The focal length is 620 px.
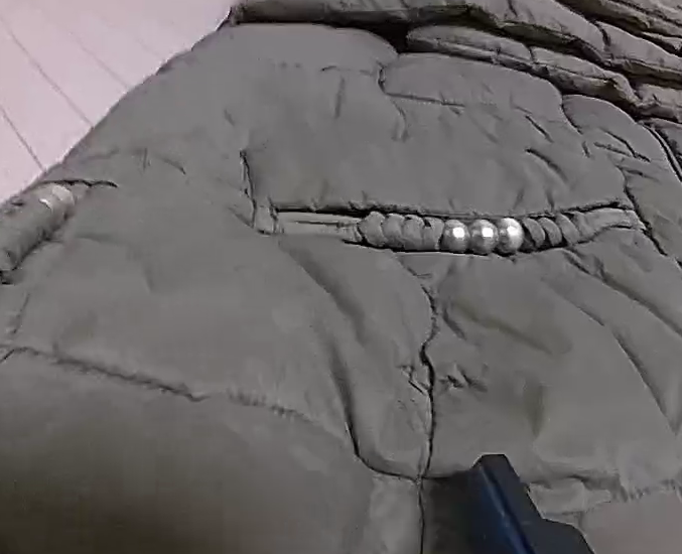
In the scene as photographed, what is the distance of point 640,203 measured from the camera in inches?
8.33

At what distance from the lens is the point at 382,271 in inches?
6.62

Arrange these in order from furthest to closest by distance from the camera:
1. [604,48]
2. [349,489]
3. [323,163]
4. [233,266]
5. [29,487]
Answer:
[604,48], [323,163], [233,266], [349,489], [29,487]

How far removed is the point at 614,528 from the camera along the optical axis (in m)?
0.111

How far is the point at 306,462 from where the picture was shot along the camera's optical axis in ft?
0.331

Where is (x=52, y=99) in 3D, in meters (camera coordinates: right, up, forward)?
(-0.152, 0.096, 0.295)

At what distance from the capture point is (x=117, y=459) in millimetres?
86

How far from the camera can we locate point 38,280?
12.0 cm

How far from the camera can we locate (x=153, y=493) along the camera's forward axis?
85 millimetres

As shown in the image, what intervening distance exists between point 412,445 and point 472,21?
0.280m

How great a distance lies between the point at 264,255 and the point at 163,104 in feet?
0.294

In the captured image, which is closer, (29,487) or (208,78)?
(29,487)

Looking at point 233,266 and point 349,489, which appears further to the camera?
point 233,266

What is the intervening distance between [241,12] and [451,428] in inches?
11.31

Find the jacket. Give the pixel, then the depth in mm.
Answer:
[422, 318], 157 mm

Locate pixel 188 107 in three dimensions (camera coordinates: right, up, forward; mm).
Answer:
(-54, 62, 214)

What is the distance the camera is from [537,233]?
19.2cm

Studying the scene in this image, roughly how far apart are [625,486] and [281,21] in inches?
11.77
